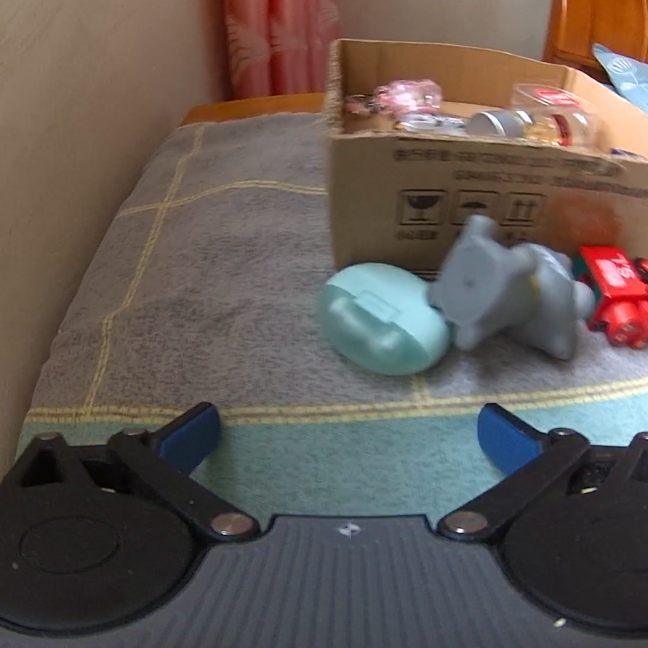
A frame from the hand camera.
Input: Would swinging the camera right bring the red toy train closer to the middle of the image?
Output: yes
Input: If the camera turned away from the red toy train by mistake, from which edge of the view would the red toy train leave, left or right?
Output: right
